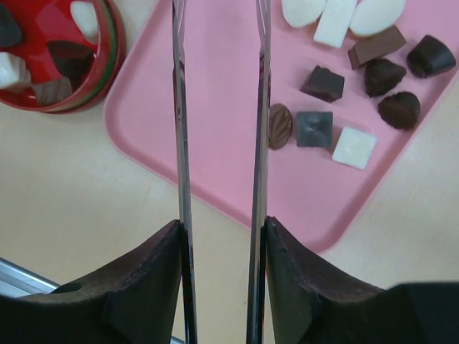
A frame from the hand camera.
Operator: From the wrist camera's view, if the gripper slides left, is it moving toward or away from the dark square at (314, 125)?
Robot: Away from
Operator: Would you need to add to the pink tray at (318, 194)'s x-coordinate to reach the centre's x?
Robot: No
